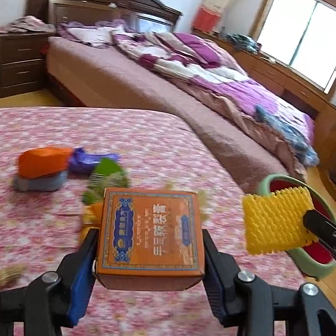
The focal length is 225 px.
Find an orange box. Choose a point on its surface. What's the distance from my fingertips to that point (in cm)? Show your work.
Where the fingertips would meet: at (150, 235), depth ≈ 13.1 cm
Orange box: at (149, 238), depth ≈ 9.8 cm
Forward = object depth − fingertip depth = 9.8 − 13.1 = -3.3 cm
Right of the fingertips ≈ 0.0 cm
Down from the fingertips ≈ -0.7 cm
Distance = √(forward² + right² + down²) = √((-3.3)² + 0.0² + (-0.7)²) = 3.4 cm
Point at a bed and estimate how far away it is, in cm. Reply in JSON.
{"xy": [189, 92], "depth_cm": 109.5}
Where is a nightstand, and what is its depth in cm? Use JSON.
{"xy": [18, 63], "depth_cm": 135.2}
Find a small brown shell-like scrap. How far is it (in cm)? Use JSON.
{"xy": [9, 275], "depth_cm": 16.6}
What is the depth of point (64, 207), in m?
0.261
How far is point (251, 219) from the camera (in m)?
0.177
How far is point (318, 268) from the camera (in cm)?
28.6
